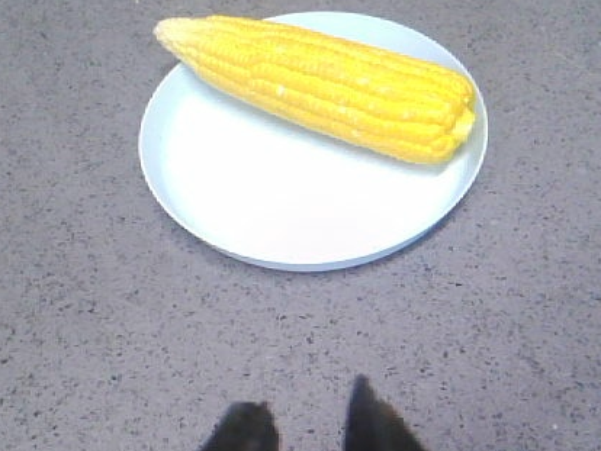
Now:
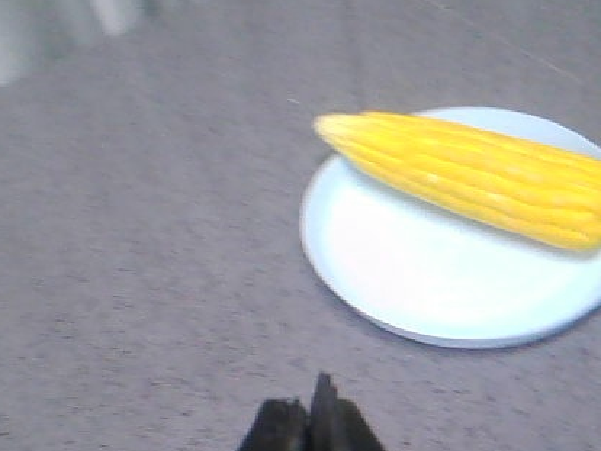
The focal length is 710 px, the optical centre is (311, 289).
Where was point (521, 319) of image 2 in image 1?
[367, 238]
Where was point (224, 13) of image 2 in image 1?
out of view
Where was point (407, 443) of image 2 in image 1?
[246, 373]
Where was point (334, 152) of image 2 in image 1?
[177, 61]
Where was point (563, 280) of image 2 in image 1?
[410, 196]
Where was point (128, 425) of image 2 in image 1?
out of view
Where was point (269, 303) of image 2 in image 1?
[102, 231]
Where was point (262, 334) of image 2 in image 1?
[93, 265]
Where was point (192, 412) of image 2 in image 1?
[14, 354]
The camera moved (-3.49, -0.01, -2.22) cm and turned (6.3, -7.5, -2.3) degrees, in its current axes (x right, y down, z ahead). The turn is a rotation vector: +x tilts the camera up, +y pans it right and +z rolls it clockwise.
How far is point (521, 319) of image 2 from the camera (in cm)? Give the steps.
In image 1: (367, 238)
Lens distortion: small
With the camera's turn undone = (367, 238) rotated by (-6.3, 7.5, 2.3) degrees = (462, 320)
Shift in x = 462 − 521 = -59 px
Pixels from centre = 462 − 311 = 151 px
Depth = (focal length × move right − pixels from centre × move ahead) ÷ shift = (710 × (-3.49) − 151 × (-2.22)) ÷ (-59) = (-2477.9 − (-335.22)) ÷ (-59) = -2142.68 ÷ (-59) = 36.3 cm
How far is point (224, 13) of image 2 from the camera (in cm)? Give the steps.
In image 1: out of view, so can't triangulate
Depth ≈ 63.6 cm
